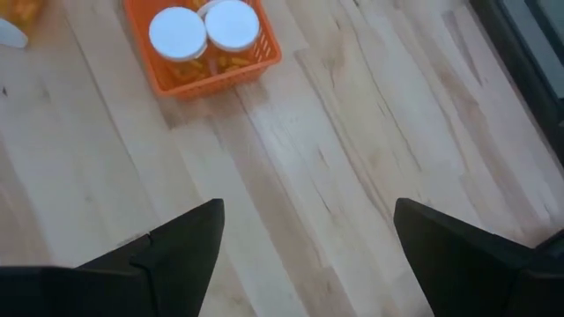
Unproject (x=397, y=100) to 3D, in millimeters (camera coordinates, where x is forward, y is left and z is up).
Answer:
(329, -132, 69)

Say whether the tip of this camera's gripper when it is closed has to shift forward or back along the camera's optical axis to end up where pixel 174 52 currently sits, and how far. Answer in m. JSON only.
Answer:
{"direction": "forward", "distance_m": 0.118}

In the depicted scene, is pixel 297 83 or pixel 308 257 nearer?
pixel 308 257

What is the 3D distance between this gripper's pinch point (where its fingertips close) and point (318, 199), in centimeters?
19.3

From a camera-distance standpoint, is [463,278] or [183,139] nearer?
[463,278]

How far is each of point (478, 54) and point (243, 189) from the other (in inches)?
13.13

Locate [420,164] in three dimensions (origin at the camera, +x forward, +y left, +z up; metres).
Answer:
(0.322, -0.155, -0.004)

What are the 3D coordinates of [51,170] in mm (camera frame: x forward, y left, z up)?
(265, 217, -9)

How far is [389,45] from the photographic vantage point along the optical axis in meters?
0.34

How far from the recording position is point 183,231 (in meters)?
0.08

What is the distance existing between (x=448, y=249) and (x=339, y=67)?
28.0 cm

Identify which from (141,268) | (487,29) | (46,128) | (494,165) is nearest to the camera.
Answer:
(141,268)

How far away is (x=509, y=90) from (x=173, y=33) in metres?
0.39

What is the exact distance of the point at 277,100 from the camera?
1.009 ft

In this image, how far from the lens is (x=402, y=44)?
341 mm

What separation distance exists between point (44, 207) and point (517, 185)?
1.650ft

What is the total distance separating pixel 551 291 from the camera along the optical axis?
50 millimetres

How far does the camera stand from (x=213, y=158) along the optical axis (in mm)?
289

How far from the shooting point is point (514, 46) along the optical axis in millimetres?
347

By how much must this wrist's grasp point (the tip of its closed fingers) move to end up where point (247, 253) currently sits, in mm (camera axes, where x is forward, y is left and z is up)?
(171, 46, -72)

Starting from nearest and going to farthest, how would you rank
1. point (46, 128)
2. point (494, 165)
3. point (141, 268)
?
point (141, 268), point (46, 128), point (494, 165)

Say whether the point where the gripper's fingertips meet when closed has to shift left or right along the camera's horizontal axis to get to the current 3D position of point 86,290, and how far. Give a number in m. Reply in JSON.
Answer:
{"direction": "left", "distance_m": 0.040}

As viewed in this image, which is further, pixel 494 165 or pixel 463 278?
pixel 494 165

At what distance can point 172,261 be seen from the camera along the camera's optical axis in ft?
0.22

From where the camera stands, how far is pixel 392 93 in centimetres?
32.9

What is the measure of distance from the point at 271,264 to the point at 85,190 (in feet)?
0.63

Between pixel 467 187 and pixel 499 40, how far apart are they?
194 mm
